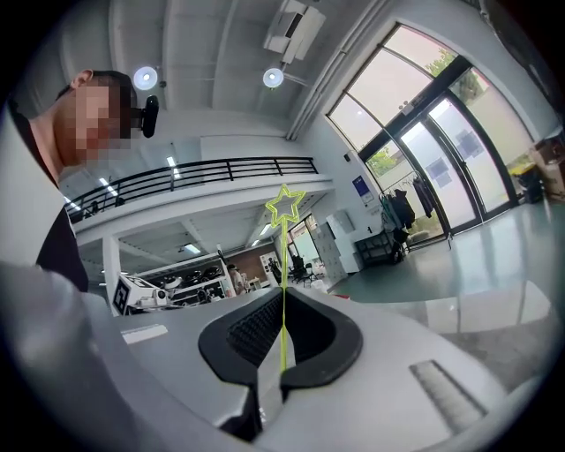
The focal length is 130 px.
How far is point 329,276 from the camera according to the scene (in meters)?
3.95

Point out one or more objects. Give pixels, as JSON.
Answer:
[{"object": "stick", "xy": [283, 329]}]

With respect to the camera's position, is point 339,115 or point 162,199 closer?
point 162,199

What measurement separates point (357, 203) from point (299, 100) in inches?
152.70

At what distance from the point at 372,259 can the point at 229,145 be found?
4.87 metres

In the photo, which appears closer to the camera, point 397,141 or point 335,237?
point 397,141

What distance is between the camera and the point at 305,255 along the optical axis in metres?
5.42

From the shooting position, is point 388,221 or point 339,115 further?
point 339,115

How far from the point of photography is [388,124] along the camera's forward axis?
2060 millimetres

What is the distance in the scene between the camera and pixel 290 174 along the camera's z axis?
3599 mm

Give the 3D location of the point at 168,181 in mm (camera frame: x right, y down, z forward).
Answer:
(-2445, -864, 2208)

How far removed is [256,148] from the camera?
357.9cm

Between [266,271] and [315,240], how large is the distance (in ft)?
8.69

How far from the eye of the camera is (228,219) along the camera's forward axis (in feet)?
11.85

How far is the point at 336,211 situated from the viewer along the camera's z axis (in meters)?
3.44

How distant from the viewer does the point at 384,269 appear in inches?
89.37

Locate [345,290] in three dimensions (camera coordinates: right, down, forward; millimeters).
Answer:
(1203, 1346, 2302)

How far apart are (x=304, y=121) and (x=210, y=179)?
335.9cm
